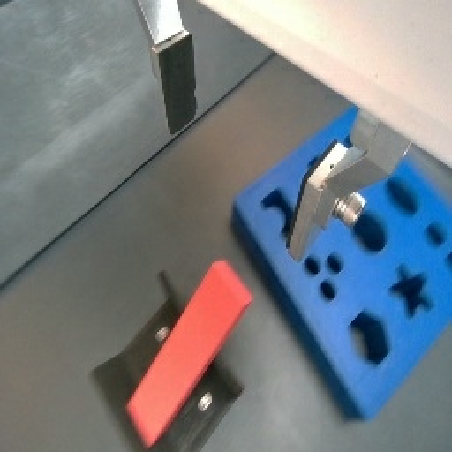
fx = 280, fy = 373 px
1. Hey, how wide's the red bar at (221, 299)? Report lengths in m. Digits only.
0.044
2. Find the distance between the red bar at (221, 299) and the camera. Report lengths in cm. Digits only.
24.3
